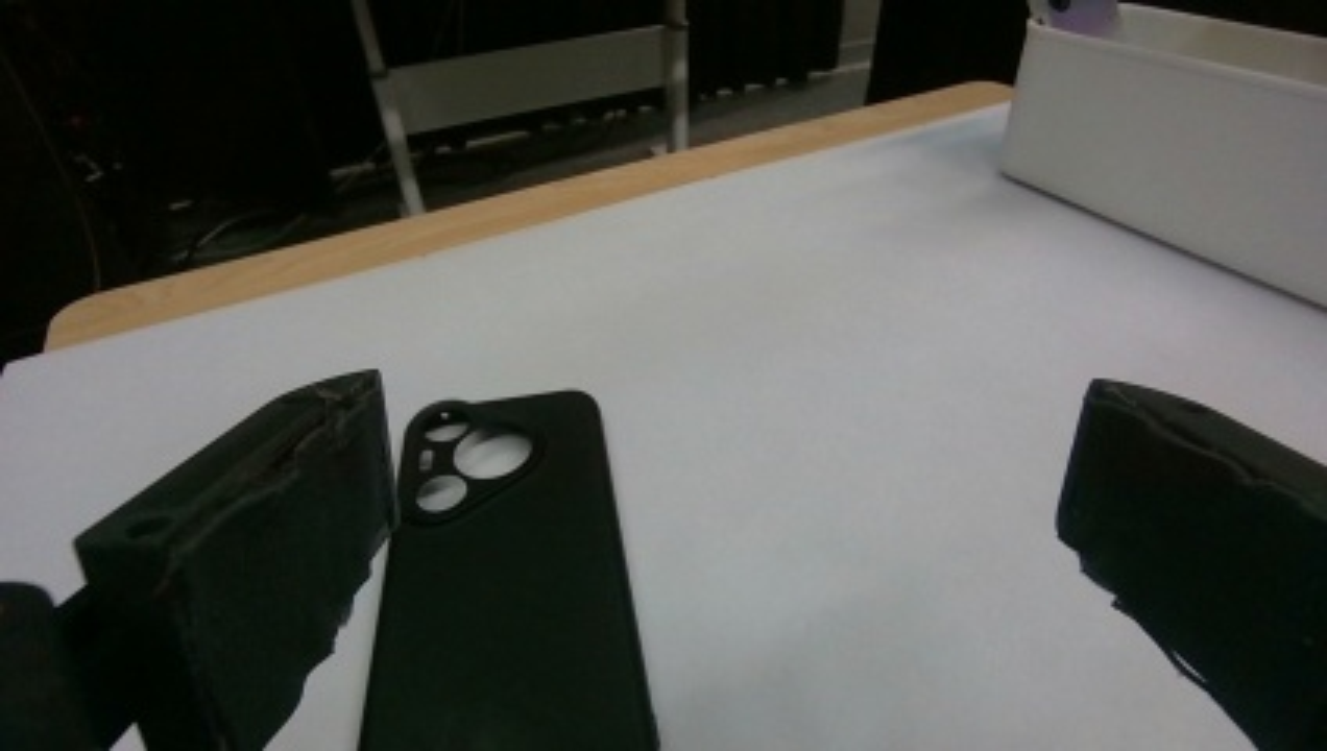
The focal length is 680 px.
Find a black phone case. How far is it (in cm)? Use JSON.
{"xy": [508, 664], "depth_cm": 19.2}
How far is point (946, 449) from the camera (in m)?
0.27
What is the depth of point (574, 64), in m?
1.73
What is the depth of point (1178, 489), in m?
0.07
